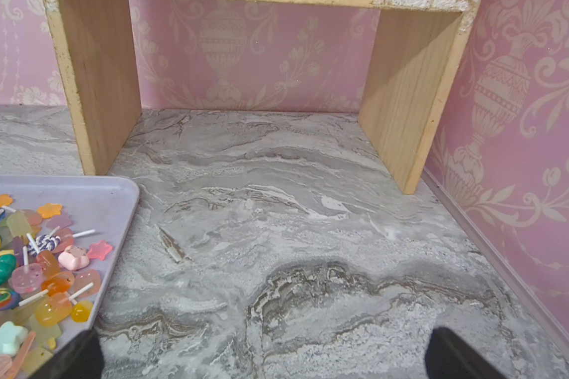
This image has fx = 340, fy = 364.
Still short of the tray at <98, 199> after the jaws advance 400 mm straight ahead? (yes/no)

no

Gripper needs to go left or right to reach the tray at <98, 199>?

left

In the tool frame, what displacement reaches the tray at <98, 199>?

left: 182 mm; down: 117 mm; forward: 250 mm

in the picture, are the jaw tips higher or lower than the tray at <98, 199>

lower

